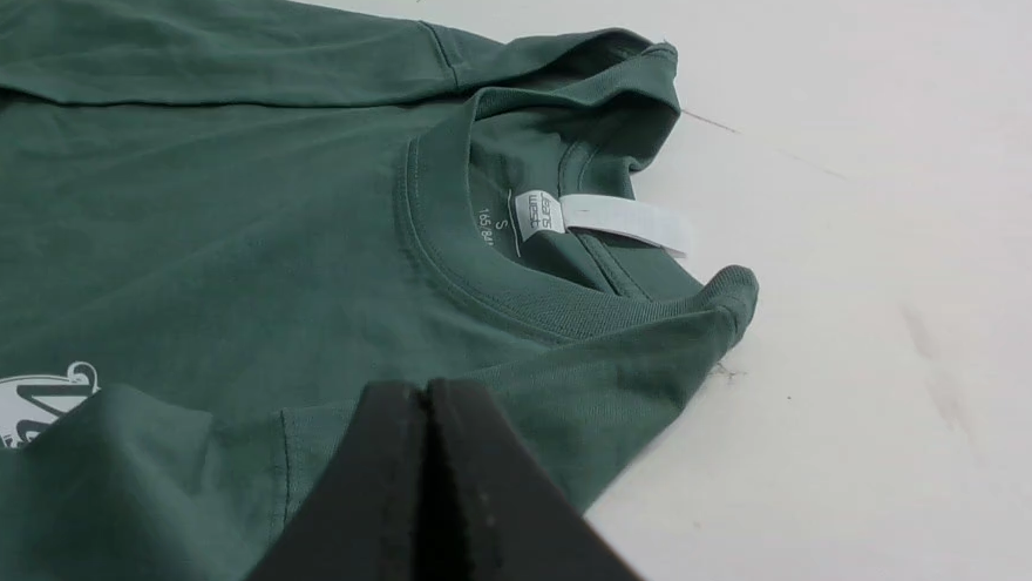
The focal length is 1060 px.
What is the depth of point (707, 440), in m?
0.306
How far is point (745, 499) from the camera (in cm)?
10.7
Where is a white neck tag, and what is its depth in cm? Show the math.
Location: (611, 214)
Opposite edges: (514, 213), (691, 229)
Span in pixels = sqrt((691 - 514)**2 + (229 - 213)**2) = 178 px
True span ~ 6.3 cm
Depth = focal length * true span / span in pixels = 1060 * 6.3 / 178 = 37.5 cm
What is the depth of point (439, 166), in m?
0.403
